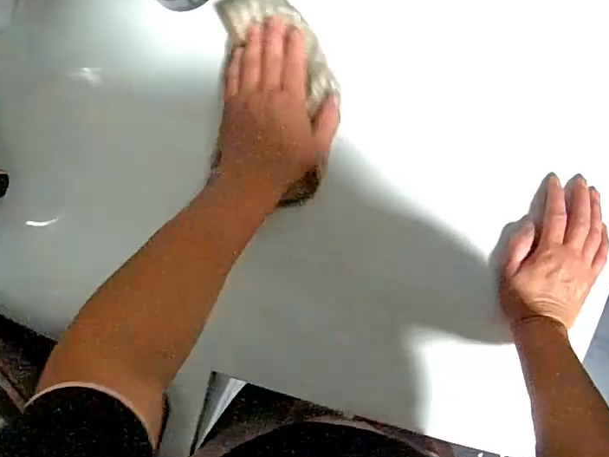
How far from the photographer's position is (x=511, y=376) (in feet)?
1.77

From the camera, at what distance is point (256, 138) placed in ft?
1.56

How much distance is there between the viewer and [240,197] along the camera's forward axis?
0.46m

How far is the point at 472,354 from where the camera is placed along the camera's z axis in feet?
1.76

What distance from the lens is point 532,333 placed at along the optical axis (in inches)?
17.03

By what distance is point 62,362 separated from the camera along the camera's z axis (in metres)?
0.33
